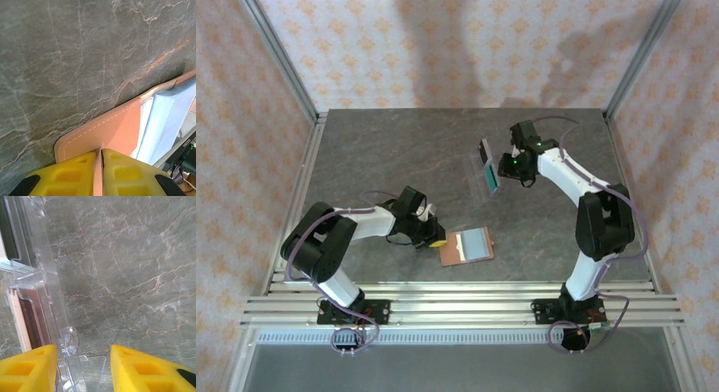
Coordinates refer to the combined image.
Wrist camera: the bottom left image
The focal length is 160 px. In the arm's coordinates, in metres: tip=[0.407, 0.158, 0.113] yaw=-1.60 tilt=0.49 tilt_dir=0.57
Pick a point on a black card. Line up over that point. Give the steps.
Black card: pixel (5, 228)
Going straight down, the gripper lands at: (107, 319)
Gap right in the image ≈ -0.055 m
Gap up in the image ≈ 0.077 m
Image right, in the arm's axes = (cos(yaw), sin(yaw)) = (cos(-1.60), sin(-1.60)) = (-0.029, -1.000)
Image up, in the arm's axes = (-sin(yaw), cos(yaw)) = (1.000, -0.029)
Move = gap right × image right + gap up × image up = -0.055 × (-0.029, -1.000) + 0.077 × (1.000, -0.029) = (0.079, 0.053) m
New position = tip + move = (0.407, 0.158) + (0.079, 0.053) = (0.486, 0.211) m
Distance to move = √(0.079² + 0.053²) = 0.095 m
Already lined up (within 0.02 m)? 0.095 ≥ 0.02, so no
